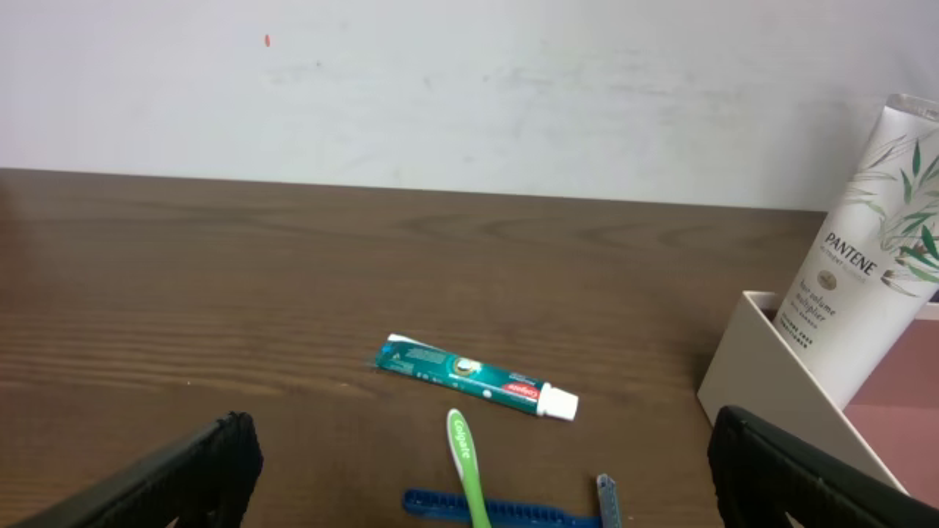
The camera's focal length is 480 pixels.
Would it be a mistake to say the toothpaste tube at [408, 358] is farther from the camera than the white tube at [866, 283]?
No
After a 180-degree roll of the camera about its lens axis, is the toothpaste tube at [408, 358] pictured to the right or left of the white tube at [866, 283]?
Right
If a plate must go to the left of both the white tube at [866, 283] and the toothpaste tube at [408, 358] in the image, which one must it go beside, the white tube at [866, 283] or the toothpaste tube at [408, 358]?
The toothpaste tube
